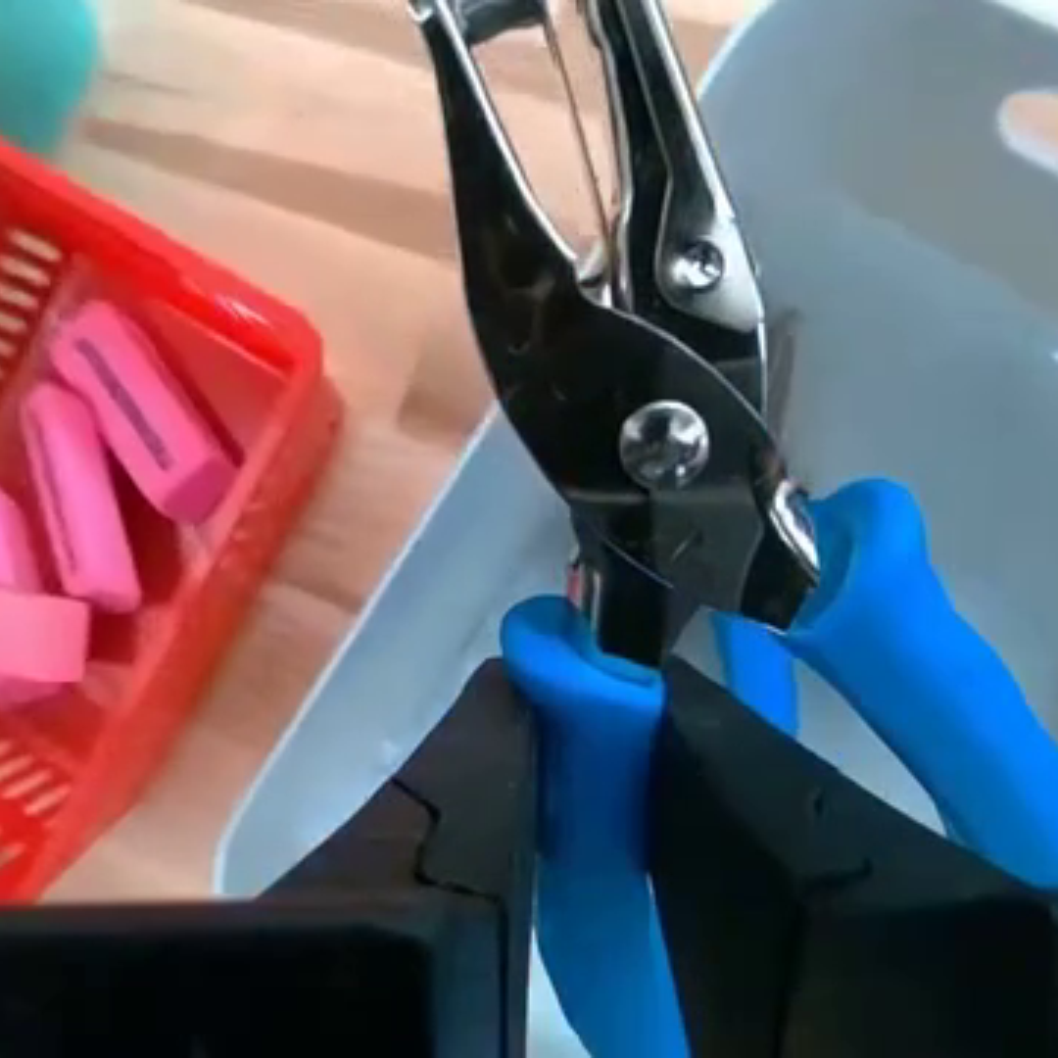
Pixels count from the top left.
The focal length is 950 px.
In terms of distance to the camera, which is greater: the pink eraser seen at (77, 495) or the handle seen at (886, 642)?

Looks like the pink eraser.

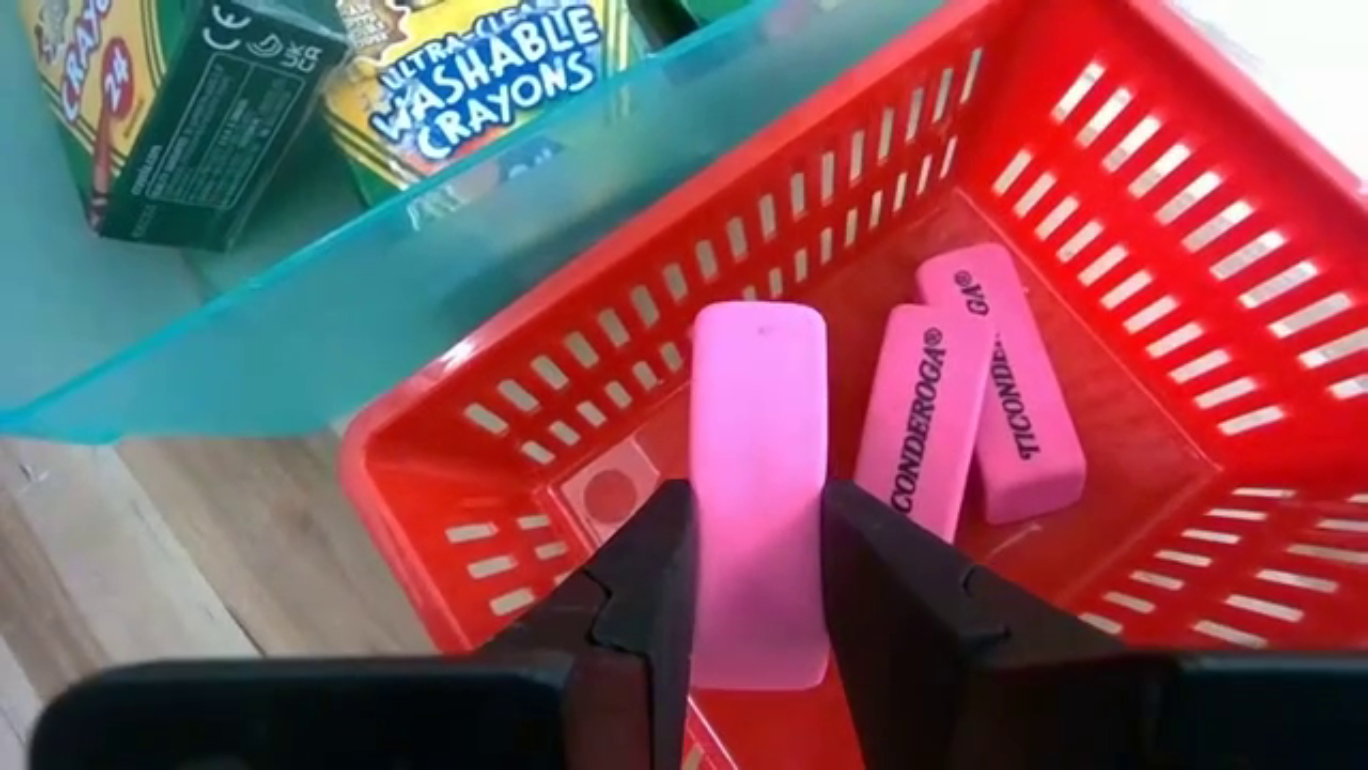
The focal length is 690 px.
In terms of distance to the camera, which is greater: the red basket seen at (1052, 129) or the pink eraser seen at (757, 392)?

Looks like the red basket.

